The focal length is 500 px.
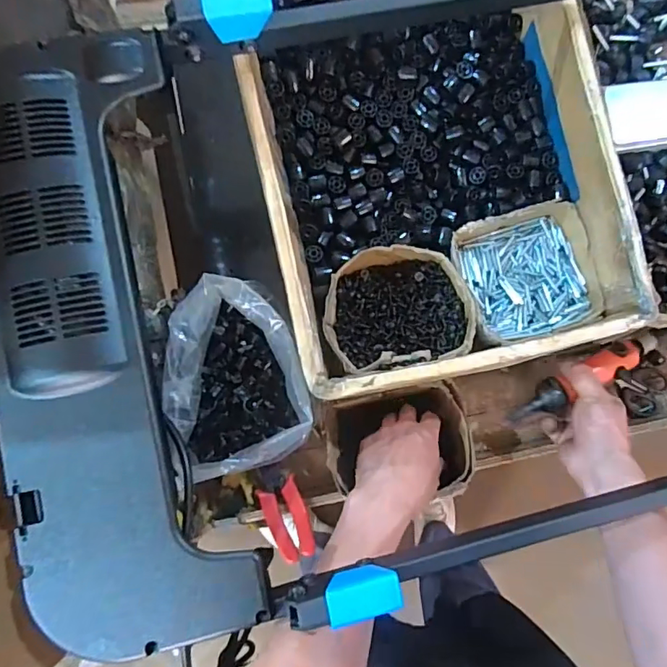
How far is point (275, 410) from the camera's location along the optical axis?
53.9 cm

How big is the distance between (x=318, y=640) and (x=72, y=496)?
8.54 inches

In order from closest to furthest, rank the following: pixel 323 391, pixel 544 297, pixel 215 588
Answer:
pixel 215 588, pixel 323 391, pixel 544 297

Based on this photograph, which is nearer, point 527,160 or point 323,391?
point 323,391

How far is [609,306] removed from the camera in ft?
1.692

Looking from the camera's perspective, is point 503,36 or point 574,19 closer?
point 574,19

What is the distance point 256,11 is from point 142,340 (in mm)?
286

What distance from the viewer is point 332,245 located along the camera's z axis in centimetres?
60.9

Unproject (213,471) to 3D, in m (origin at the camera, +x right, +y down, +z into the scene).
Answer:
(-0.101, 0.123, 0.481)

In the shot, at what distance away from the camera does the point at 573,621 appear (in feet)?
3.078

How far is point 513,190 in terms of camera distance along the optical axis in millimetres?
577

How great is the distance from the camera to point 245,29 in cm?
43.6

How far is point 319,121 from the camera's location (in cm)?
61.7

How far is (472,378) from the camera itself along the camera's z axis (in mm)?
653

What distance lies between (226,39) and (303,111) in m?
0.186

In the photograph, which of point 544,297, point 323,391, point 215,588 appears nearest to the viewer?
point 215,588

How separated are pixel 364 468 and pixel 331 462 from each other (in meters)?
0.074

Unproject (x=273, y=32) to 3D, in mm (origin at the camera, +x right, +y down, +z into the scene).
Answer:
(-49, -274, 468)

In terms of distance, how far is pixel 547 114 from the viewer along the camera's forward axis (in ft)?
1.889

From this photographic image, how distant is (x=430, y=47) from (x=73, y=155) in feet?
1.391

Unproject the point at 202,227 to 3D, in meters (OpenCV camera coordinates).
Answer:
(-0.176, -0.152, 0.755)

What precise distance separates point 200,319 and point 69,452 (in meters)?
0.146

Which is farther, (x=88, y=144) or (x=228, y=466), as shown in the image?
(x=228, y=466)
